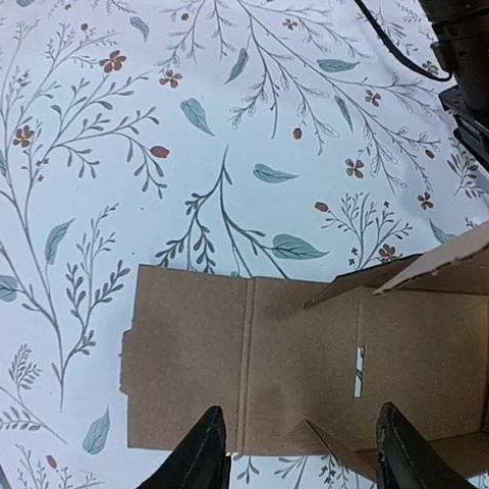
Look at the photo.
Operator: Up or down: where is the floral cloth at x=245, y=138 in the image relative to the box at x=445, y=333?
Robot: up
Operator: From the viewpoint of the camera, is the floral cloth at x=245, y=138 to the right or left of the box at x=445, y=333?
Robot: left
